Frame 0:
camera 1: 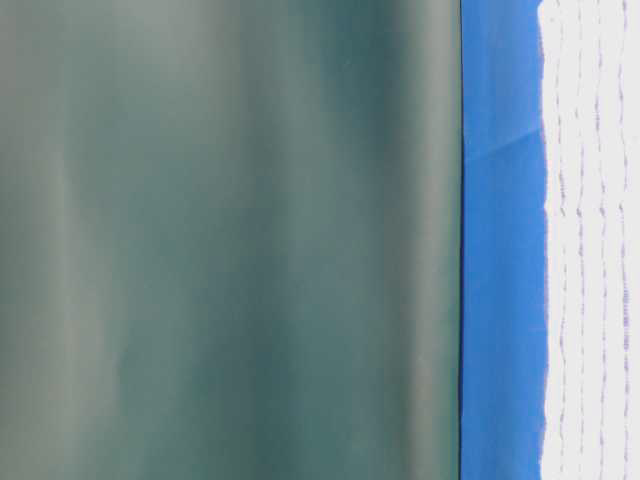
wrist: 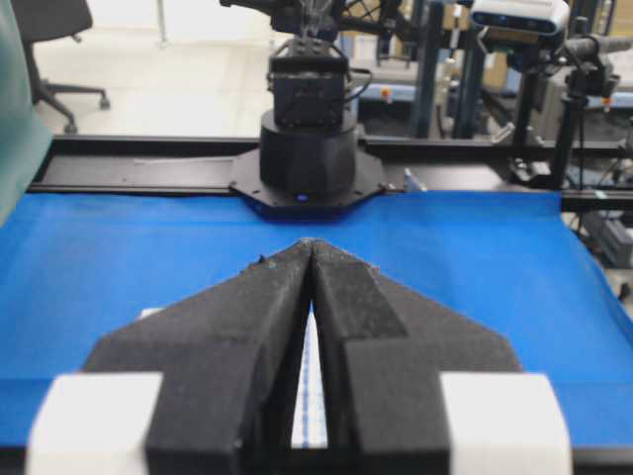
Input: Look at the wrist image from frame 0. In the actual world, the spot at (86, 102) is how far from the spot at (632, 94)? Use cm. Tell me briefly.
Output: It comes to 273.6 centimetres.
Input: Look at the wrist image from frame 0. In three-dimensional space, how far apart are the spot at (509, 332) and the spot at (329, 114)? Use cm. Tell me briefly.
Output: ~64.6 centimetres
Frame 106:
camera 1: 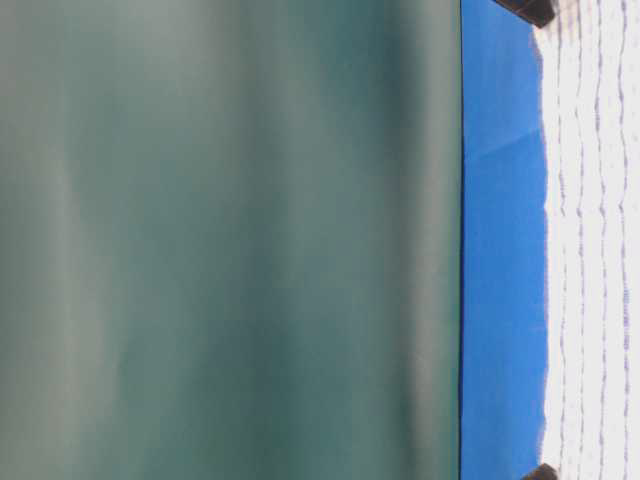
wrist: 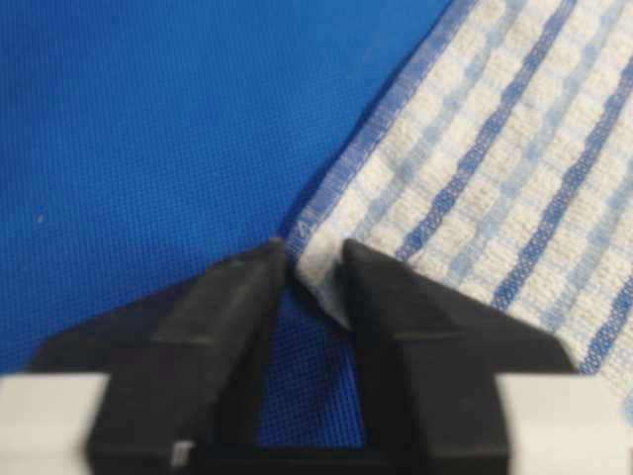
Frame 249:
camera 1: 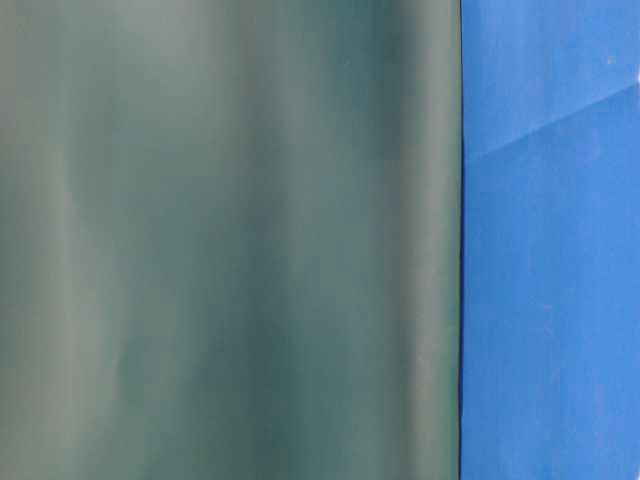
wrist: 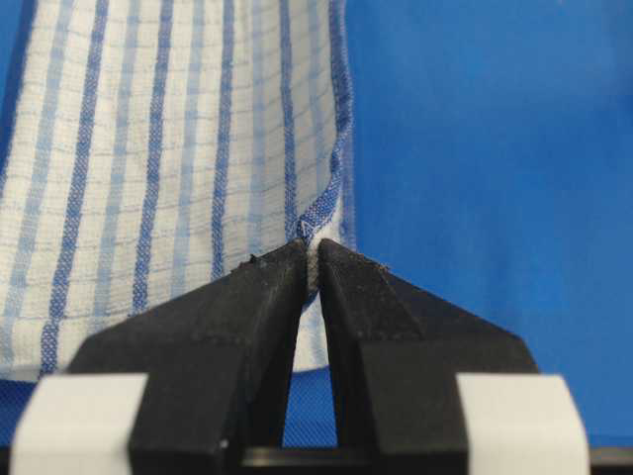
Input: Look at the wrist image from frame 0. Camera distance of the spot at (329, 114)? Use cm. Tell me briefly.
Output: It's roughly 73.7 centimetres from the lens.
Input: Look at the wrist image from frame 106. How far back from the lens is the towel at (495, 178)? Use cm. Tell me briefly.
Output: Depth: 17.5 centimetres.
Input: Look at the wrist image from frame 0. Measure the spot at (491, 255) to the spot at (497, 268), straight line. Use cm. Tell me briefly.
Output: Best guess: 2.9 centimetres.
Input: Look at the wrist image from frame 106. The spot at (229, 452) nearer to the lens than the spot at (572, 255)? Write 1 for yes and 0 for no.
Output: 1
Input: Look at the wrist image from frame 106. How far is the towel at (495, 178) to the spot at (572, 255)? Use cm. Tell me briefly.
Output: About 2.9 centimetres.
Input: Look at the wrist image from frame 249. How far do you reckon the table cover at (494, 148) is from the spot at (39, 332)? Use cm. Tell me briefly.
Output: They're about 21.0 centimetres apart.
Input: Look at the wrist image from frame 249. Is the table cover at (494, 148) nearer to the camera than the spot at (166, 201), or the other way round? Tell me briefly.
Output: Should be the spot at (166, 201).
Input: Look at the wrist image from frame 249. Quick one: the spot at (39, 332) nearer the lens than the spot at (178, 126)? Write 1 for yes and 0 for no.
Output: 1
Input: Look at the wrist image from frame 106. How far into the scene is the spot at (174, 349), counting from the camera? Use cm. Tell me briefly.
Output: The spot at (174, 349) sits about 8.7 centimetres away.
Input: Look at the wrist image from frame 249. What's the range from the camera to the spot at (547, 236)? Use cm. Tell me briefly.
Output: Approximately 28.4 centimetres.
